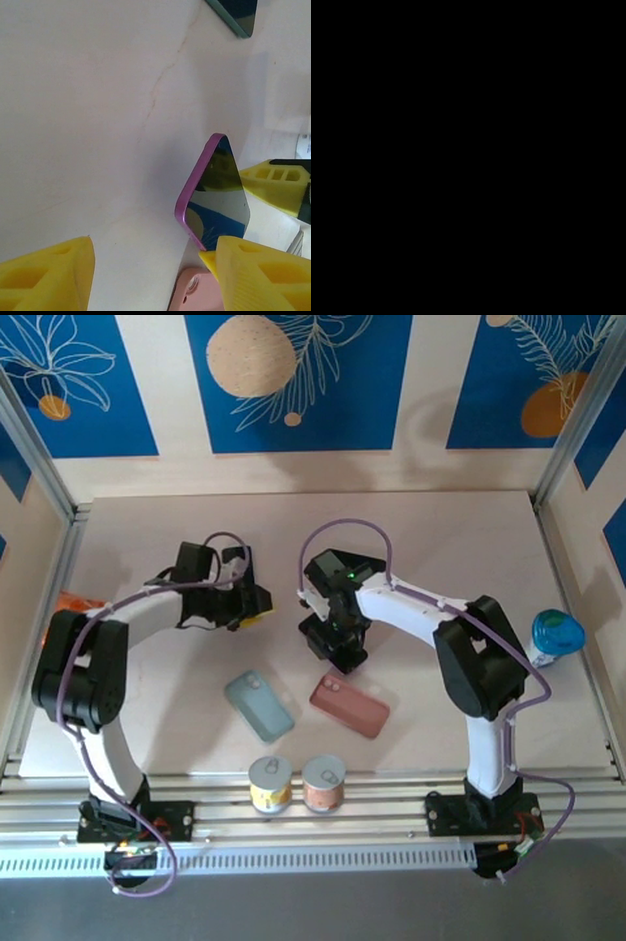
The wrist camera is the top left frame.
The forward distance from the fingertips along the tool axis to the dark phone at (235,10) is 0.217 m.
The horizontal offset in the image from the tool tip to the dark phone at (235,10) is 0.080 m to the right.
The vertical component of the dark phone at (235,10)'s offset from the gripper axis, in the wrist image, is 0.090 m up.
